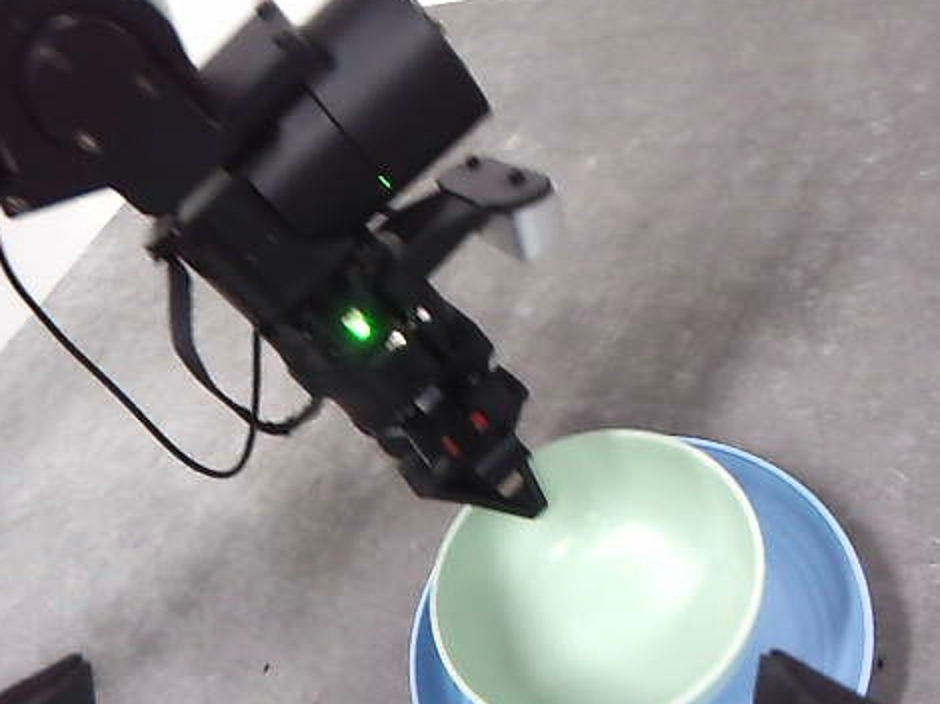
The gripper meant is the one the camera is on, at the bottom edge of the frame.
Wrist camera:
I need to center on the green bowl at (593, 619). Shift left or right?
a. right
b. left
a
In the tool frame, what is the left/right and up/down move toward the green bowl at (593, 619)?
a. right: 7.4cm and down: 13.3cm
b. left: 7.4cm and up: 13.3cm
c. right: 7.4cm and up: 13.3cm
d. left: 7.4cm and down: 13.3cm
a
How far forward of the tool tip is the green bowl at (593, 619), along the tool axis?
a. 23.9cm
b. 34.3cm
a
